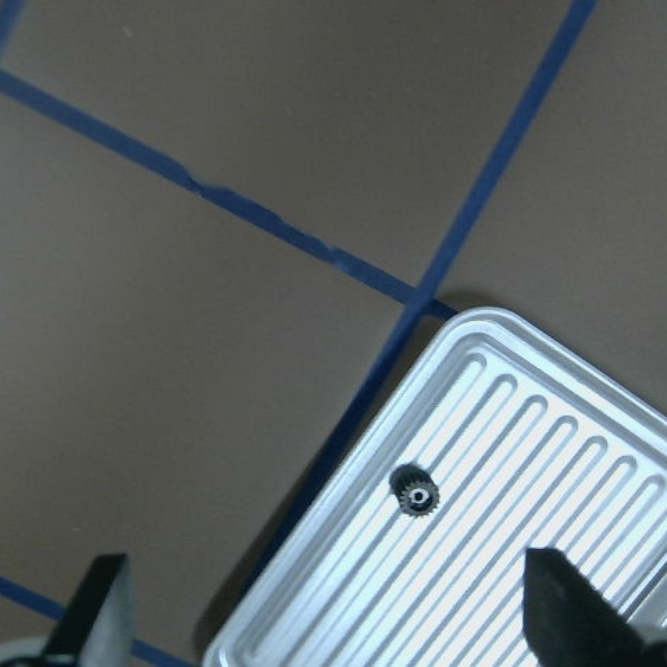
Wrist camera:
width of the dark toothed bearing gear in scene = 2.0 cm
